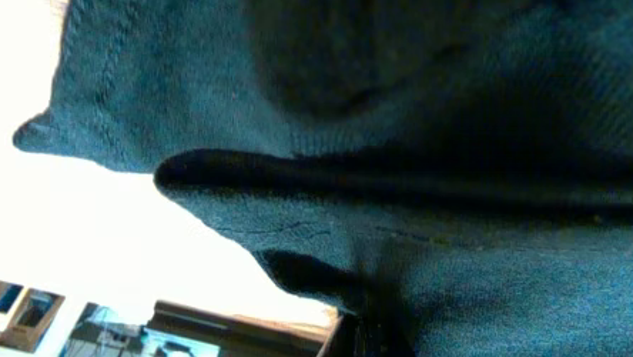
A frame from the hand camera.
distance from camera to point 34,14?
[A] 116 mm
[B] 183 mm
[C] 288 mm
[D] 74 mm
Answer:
A
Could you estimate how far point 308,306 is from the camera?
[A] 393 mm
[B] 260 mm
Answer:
B
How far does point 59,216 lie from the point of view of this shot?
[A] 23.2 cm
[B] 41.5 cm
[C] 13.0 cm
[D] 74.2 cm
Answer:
A
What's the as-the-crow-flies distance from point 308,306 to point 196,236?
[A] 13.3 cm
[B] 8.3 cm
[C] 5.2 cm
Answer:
B
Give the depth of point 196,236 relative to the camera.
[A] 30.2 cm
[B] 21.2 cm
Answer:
B
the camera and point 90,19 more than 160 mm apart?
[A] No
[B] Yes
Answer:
A
